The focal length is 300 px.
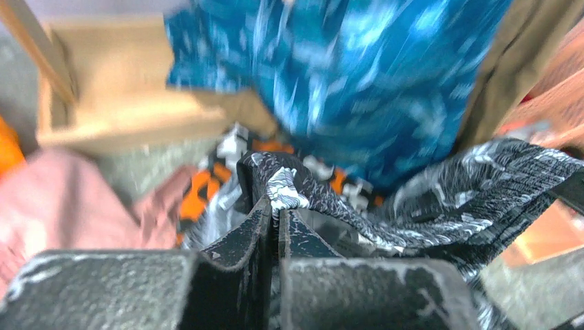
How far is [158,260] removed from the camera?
0.034 meters

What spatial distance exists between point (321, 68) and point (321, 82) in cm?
2.1

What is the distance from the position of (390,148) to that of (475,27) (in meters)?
0.169

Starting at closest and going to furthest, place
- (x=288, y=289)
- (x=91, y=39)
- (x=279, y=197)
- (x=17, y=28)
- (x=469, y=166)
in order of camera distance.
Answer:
(x=288, y=289) < (x=279, y=197) < (x=469, y=166) < (x=17, y=28) < (x=91, y=39)

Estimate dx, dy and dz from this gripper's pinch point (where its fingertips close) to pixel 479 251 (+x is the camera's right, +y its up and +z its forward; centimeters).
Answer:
(15.7, -5.1, 8.6)

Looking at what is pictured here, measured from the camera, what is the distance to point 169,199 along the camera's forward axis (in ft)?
1.237

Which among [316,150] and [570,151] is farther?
[570,151]

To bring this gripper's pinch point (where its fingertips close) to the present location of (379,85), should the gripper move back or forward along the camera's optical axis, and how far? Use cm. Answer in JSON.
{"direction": "forward", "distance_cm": 11.2}

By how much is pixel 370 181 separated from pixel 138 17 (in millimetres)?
496

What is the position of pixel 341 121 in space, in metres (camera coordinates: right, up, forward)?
(0.054, 0.049, 0.322)

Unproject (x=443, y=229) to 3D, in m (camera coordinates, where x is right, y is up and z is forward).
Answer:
(0.119, -0.049, 0.231)

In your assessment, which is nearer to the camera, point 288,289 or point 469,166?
point 288,289

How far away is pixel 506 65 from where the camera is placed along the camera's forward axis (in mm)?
303

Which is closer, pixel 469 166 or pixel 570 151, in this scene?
pixel 469 166

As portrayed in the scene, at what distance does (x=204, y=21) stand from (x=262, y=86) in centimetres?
15.9

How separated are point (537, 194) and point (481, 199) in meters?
0.040

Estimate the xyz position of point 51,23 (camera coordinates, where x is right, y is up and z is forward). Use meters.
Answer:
(-0.386, 0.231, 0.474)

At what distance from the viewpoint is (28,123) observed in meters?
0.434

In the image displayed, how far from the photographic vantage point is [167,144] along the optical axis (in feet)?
1.530

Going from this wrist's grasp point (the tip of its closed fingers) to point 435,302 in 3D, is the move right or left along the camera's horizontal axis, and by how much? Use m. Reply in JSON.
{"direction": "right", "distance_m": 0.021}

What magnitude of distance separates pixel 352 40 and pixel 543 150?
200 mm

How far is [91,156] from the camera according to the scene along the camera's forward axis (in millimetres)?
430

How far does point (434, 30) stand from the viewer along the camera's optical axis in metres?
0.210

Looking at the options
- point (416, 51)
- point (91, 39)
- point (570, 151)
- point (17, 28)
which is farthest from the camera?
point (570, 151)

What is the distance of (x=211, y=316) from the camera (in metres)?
0.043

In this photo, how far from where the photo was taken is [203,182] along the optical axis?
0.362 metres

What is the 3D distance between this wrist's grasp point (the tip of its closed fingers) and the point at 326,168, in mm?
317
